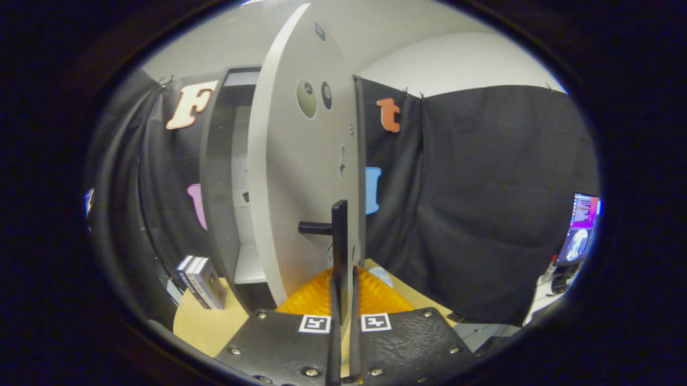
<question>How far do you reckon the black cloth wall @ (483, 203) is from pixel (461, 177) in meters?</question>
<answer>0.197</answer>
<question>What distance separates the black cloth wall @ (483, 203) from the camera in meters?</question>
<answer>0.663</answer>
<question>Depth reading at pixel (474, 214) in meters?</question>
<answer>0.705</answer>
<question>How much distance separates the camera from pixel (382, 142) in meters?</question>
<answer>0.900</answer>
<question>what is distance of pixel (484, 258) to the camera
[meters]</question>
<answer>0.627</answer>
